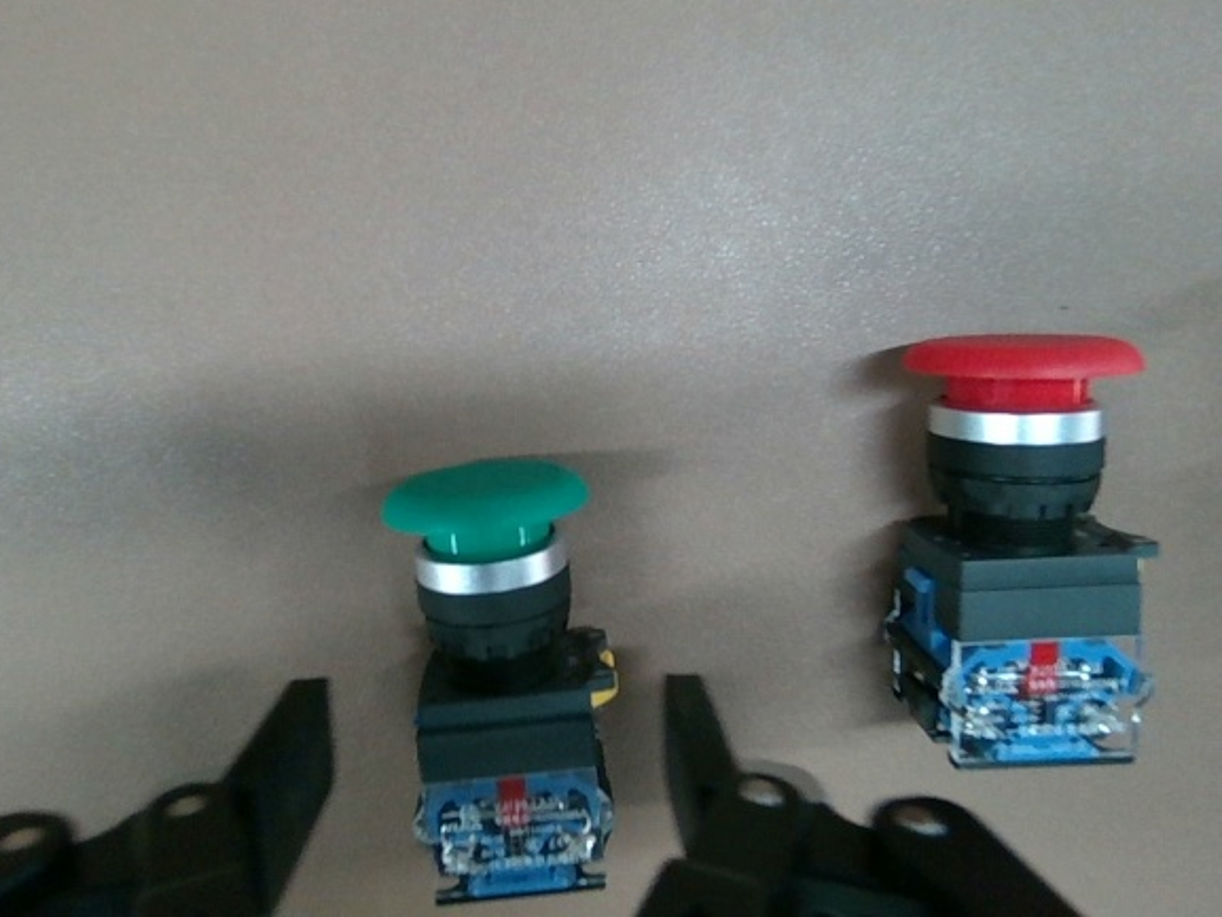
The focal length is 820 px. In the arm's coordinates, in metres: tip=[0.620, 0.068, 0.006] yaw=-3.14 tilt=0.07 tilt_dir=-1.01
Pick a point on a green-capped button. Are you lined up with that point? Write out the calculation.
Green-capped button: pixel (490, 598)
Going straight down, the gripper lands at: (495, 710)
Offset right in the image ≈ 0.001 m
Offset up in the image ≈ 0.028 m
Image right, in the arm's axes = (cos(yaw), sin(yaw)) = (cos(-3.14), sin(-3.14)) = (-1.000, -0.002)
Image up, in the arm's axes = (-sin(yaw), cos(yaw)) = (0.002, -1.000)
Move = offset right × image right + offset up × image up = 0.001 × (-1.000, -0.002) + 0.028 × (0.002, -1.000) = (-0.001, -0.028) m
New position = tip + move = (0.620, 0.068) + (-0.001, -0.028) = (0.619, 0.040) m
Distance to move = √((-0.001)² + (-0.028)²) = 0.028 m
Lined up (within 0.02 m)? 0.028 ≥ 0.02, so no
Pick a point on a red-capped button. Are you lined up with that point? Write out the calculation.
Red-capped button: pixel (1021, 538)
Going straight down, the gripper lands at: (495, 710)
Offset right in the image ≈ 0.096 m
Offset up in the image ≈ 0.037 m
Image right, in the arm's axes = (cos(yaw), sin(yaw)) = (cos(-3.14), sin(-3.14)) = (-1.000, -0.002)
Image up, in the arm's axes = (-sin(yaw), cos(yaw)) = (0.002, -1.000)
Move = offset right × image right + offset up × image up = 0.096 × (-1.000, -0.002) + 0.037 × (0.002, -1.000) = (-0.096, -0.037) m
New position = tip + move = (0.620, 0.068) + (-0.096, -0.037) = (0.524, 0.031) m
Distance to move = √((-0.096)² + (-0.037)²) = 0.103 m
Lined up (within 0.02 m)? 0.103 ≥ 0.02, so no
